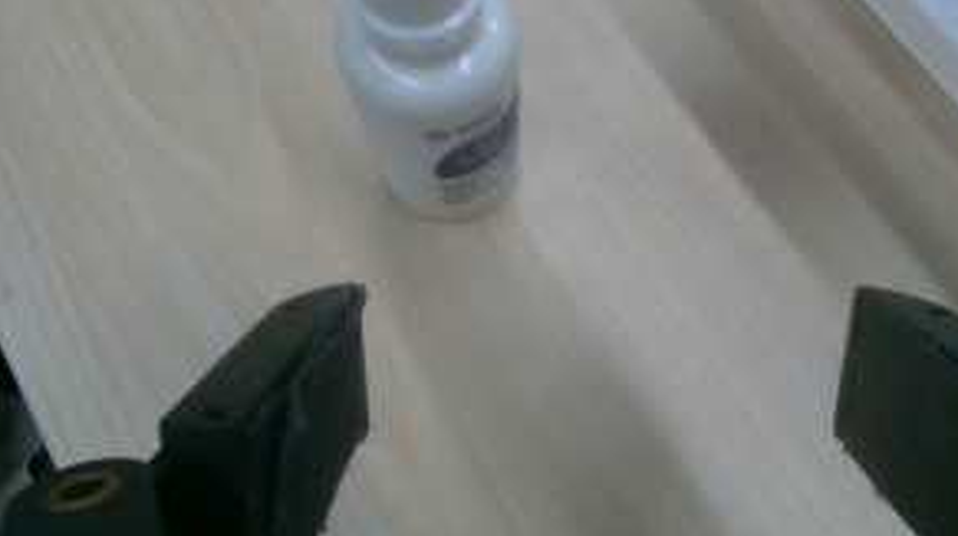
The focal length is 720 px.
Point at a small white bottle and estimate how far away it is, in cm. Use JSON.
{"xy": [426, 37], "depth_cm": 10.6}
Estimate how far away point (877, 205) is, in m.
0.166
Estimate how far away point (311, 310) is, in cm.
9.0
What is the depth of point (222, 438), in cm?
6.4
